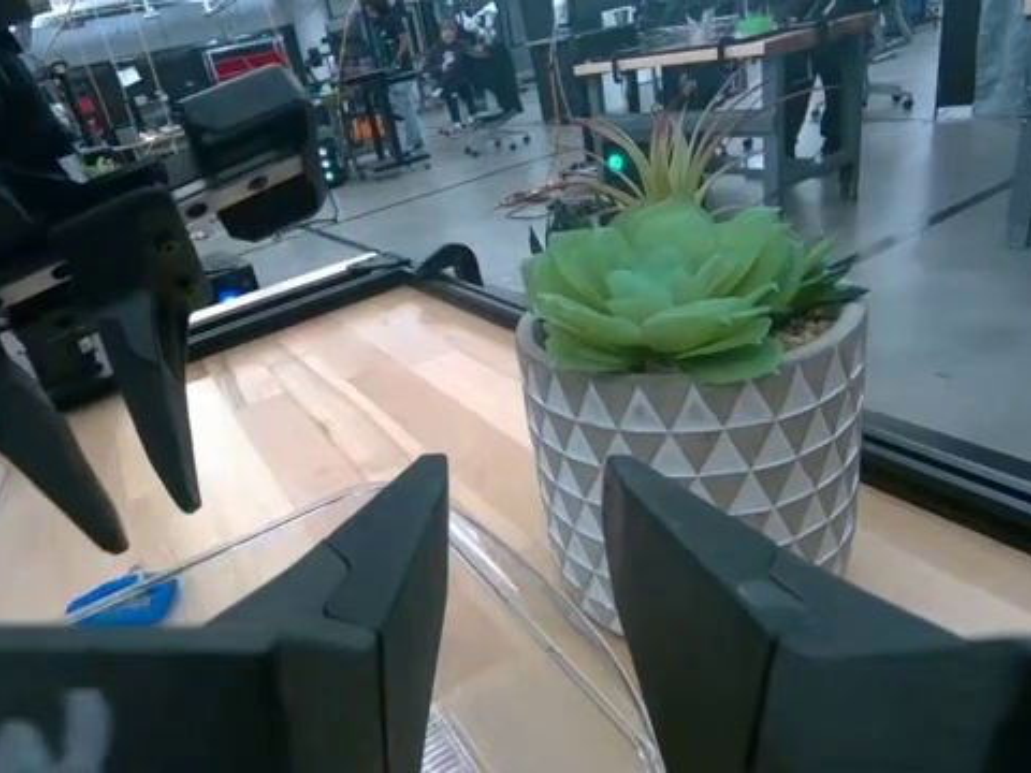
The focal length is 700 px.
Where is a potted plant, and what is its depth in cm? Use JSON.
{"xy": [690, 331], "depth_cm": 21.0}
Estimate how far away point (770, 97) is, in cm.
303.7
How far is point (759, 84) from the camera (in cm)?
277.3
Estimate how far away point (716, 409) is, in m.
0.223
